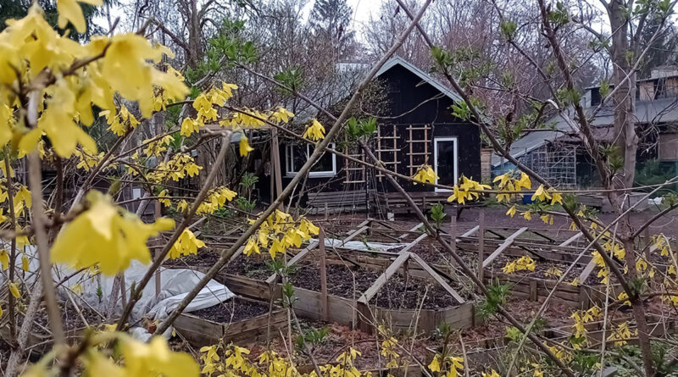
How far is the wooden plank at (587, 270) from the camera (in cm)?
630.1
